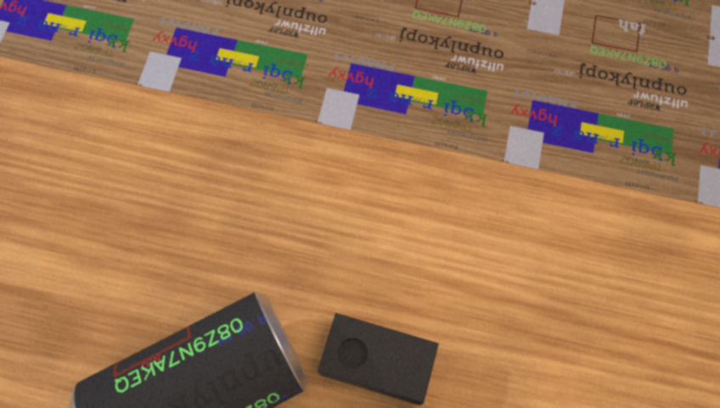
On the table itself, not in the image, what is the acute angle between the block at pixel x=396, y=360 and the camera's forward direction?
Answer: 74°
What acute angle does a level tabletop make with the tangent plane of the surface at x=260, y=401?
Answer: 60°
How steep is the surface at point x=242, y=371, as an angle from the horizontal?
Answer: 19°
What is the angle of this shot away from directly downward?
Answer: 19°
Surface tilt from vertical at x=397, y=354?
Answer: 90°
